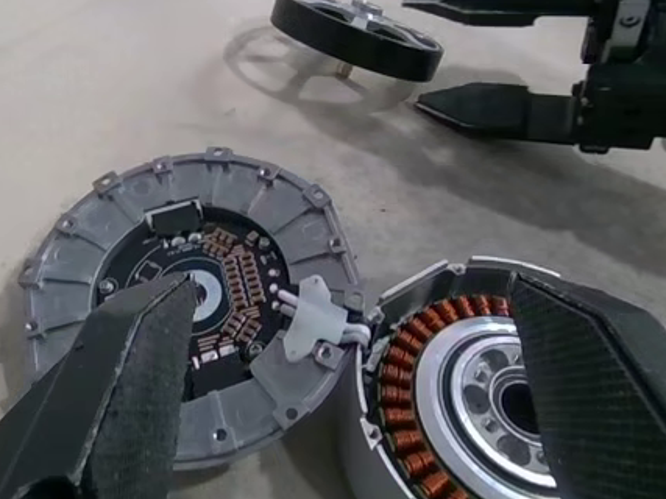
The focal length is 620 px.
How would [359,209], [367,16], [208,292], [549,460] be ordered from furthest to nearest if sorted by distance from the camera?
[367,16] > [359,209] > [208,292] > [549,460]

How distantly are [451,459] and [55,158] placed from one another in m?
0.165

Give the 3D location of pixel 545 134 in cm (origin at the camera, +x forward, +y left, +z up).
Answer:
(26.7, -9.0, 4.9)

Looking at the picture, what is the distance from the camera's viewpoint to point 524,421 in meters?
0.149

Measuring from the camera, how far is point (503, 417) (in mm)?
149

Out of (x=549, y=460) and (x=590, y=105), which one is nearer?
(x=549, y=460)

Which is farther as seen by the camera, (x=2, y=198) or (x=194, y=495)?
(x=2, y=198)

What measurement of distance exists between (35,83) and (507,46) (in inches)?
10.18

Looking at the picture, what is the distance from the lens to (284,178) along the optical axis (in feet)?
0.577

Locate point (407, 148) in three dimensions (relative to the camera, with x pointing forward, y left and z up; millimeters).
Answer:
(266, -32, 43)

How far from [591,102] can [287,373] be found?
159 millimetres

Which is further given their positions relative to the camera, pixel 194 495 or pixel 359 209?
pixel 359 209

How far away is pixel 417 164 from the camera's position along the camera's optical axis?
25.9 centimetres

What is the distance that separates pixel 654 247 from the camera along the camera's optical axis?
0.255 meters

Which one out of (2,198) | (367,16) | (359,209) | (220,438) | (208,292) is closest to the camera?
(220,438)

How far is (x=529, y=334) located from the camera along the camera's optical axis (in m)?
0.105

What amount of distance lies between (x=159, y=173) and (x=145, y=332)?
102 millimetres

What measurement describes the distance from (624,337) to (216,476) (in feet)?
0.341

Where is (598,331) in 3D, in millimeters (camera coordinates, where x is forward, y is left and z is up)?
(79, -33, -10)

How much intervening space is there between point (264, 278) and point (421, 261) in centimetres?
7.3

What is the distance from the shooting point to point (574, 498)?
0.084 meters

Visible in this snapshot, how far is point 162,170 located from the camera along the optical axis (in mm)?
175

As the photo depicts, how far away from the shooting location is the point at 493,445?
14.3 cm
